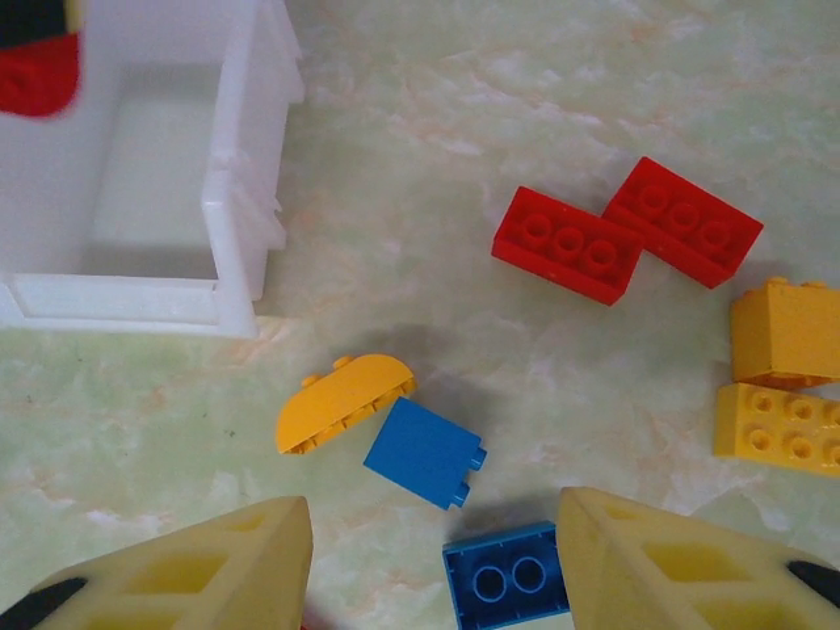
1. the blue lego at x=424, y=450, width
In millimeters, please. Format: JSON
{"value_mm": 40}
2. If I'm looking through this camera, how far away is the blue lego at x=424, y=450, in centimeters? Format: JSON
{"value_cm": 20.7}
